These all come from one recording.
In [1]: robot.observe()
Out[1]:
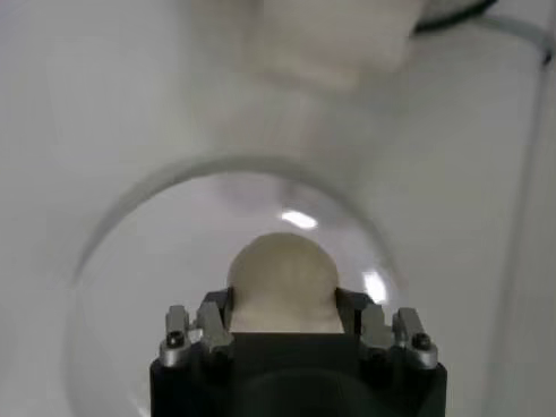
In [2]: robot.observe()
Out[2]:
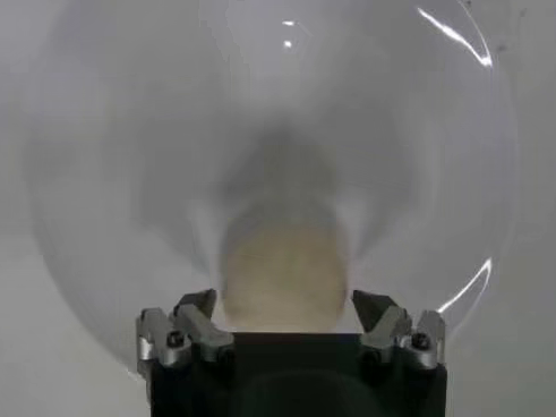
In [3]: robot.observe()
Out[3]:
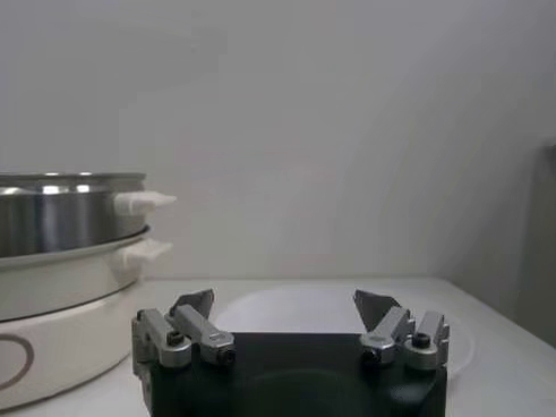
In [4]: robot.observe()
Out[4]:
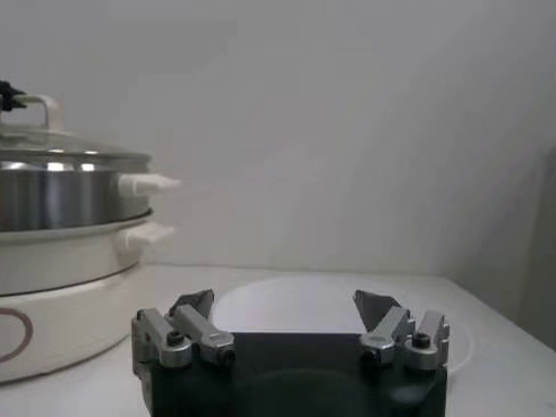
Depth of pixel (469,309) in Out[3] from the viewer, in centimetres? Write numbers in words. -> sixty centimetres
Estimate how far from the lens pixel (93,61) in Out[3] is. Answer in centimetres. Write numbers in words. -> seventy-two centimetres
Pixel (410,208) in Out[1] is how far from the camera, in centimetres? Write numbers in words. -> forty-two centimetres
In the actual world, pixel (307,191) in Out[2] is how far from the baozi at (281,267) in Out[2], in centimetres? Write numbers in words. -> five centimetres
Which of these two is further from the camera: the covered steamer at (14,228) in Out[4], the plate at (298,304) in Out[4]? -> the plate
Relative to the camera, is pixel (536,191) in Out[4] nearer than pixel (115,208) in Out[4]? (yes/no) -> no
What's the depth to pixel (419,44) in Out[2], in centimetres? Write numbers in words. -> twenty-five centimetres
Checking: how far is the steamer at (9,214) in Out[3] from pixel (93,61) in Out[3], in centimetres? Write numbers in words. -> fifty-two centimetres
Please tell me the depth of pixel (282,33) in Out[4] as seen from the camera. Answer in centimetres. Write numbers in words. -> seventy-two centimetres
